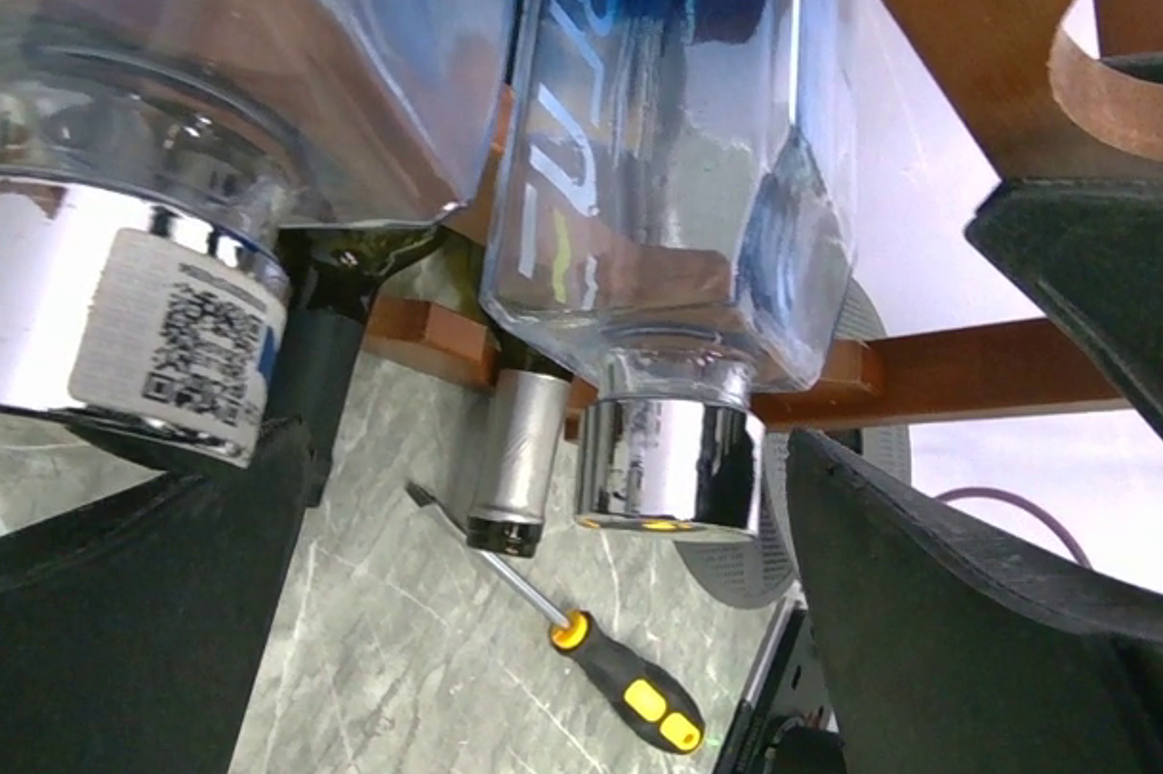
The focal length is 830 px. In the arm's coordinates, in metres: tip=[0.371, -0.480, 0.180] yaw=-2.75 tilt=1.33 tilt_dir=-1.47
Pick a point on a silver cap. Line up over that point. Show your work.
Silver cap: pixel (668, 473)
Spot straight below the gripper: (169, 503)
Offset right in the picture ≈ 0.009 m
Offset up in the picture ≈ -0.006 m (as if seen from straight overhead; perspective puts the point's pixel above the landing spot)
Picture right, in the arm's axes = (cos(yaw), sin(yaw)) = (cos(-2.75), sin(-2.75)) = (-0.924, -0.382)
Picture up, in the arm's axes = (-sin(yaw), cos(yaw)) = (0.382, -0.924)
Move = offset right × picture right + offset up × picture up = 0.009 × (-0.924, -0.382) + (-0.006) × (0.382, -0.924) = (-0.011, 0.002) m
Target = tip + move = (0.371, -0.480) + (-0.011, 0.002) = (0.360, -0.478) m
Distance to move = √((-0.011)² + 0.002²) = 0.011 m
Already lined up (within 0.02 m)? 0.011 < 0.02, so yes
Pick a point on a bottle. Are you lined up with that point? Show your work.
Bottle: pixel (668, 256)
Spot straight below the gripper: (169, 503)
Offset right in the picture ≈ -0.002 m
Offset up in the picture ≈ 0.028 m
Picture right, in the arm's axes = (cos(yaw), sin(yaw)) = (cos(-2.75), sin(-2.75)) = (-0.924, -0.382)
Picture up, in the arm's axes = (-sin(yaw), cos(yaw)) = (0.382, -0.924)
Move = offset right × picture right + offset up × picture up = -0.002 × (-0.924, -0.382) + 0.028 × (0.382, -0.924) = (0.013, -0.025) m
Target = tip + move = (0.371, -0.480) + (0.013, -0.025) = (0.384, -0.505) m
Distance to move = √(0.013² + (-0.025)²) = 0.028 m
Lined up (within 0.02 m)? 0.028 ≥ 0.02, so no
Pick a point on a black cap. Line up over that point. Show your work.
Black cap: pixel (500, 536)
Spot straight below the gripper: (169, 503)
Offset right in the picture ≈ 0.105 m
Offset up in the picture ≈ -0.005 m
Picture right, in the arm's axes = (cos(yaw), sin(yaw)) = (cos(-2.75), sin(-2.75)) = (-0.924, -0.382)
Picture up, in the arm's axes = (-sin(yaw), cos(yaw)) = (0.382, -0.924)
Move = offset right × picture right + offset up × picture up = 0.105 × (-0.924, -0.382) + (-0.005) × (0.382, -0.924) = (-0.099, -0.035) m
Target = tip + move = (0.371, -0.480) + (-0.099, -0.035) = (0.272, -0.515) m
Distance to move = √((-0.099)² + (-0.035)²) = 0.105 m
Already lined up (within 0.02 m)? 0.105 ≥ 0.02, so no
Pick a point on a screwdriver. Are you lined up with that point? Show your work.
Screwdriver: pixel (651, 702)
Spot straight below the gripper: (169, 503)
Offset right in the picture ≈ 0.216 m
Offset up in the picture ≈ -0.070 m
Picture right, in the arm's axes = (cos(yaw), sin(yaw)) = (cos(-2.75), sin(-2.75)) = (-0.924, -0.382)
Picture up, in the arm's axes = (-sin(yaw), cos(yaw)) = (0.382, -0.924)
Move = offset right × picture right + offset up × picture up = 0.216 × (-0.924, -0.382) + (-0.070) × (0.382, -0.924) = (-0.226, -0.018) m
Target = tip + move = (0.371, -0.480) + (-0.226, -0.018) = (0.145, -0.498) m
Distance to move = √((-0.226)² + (-0.018)²) = 0.227 m
Lined up (within 0.02 m)? 0.227 ≥ 0.02, so no
